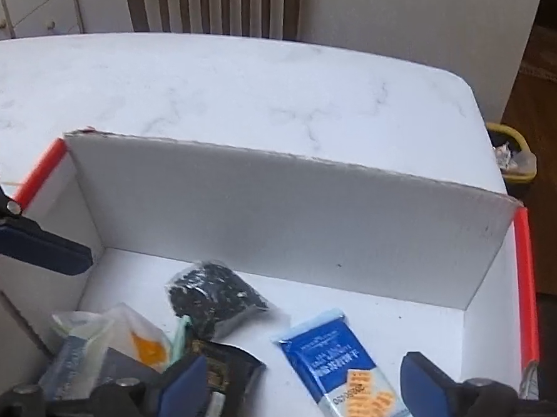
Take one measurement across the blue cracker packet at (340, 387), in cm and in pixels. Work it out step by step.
Actual size ~ 4.1 cm
Endpoints: (317, 403), (375, 365)
Apparent size = sqrt((375 - 317)**2 + (403 - 365)**2) = 69 px
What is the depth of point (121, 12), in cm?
115.0
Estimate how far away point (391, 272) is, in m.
0.295
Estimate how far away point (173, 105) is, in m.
0.454
